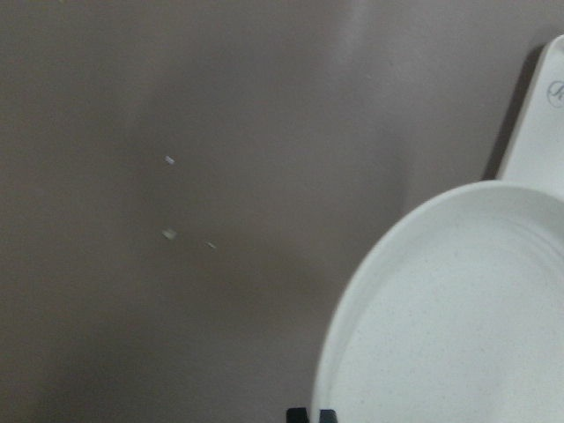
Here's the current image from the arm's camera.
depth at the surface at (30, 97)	226 millimetres
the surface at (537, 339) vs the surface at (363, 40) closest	the surface at (537, 339)
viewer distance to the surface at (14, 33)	223 millimetres
